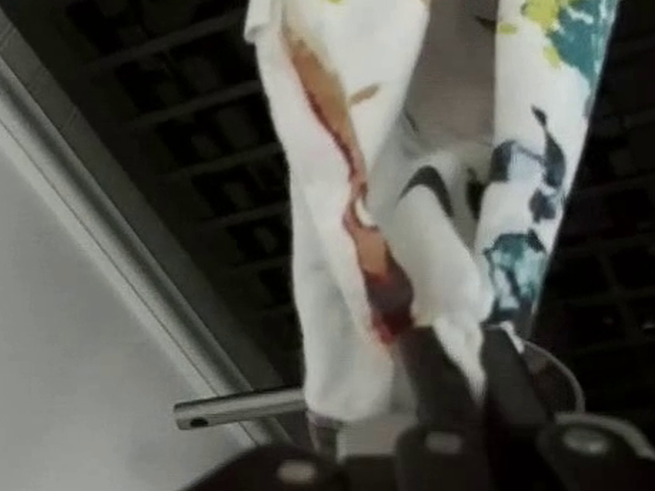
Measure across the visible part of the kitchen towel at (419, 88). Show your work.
Actual size ≈ 5.4 cm
Edges: (261, 78), (593, 99)
Size in pixels = √((593 − 261)² + (99 − 78)²) = 333 px
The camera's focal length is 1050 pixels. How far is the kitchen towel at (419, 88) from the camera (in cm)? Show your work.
Distance = focal length × actual size / size in pixels = 1050 × 5.4 / 333 = 17.0 cm
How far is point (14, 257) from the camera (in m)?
0.79
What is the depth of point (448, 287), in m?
0.16
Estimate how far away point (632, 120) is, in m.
0.65
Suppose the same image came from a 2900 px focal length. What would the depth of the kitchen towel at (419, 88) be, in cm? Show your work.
Distance = focal length × actual size / size in pixels = 2900 × 5.4 / 333 = 47.0 cm
